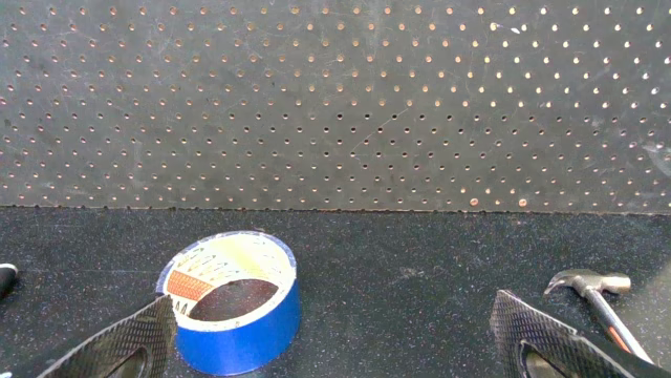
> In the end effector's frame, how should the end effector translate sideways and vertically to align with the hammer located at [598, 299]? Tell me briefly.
Move 0.193 m right and 0.115 m down.
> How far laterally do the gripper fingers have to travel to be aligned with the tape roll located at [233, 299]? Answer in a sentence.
The left/right displacement of the tape roll located at [233, 299] relative to the tool tip is 0.083 m left.
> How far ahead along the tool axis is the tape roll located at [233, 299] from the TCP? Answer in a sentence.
In the pointing direction, the distance still to close between the jaws and the tape roll located at [233, 299] is 0.126 m.
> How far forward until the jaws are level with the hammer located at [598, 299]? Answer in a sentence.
Along the tool axis, the hammer located at [598, 299] sits beyond the tool tip by 0.114 m.
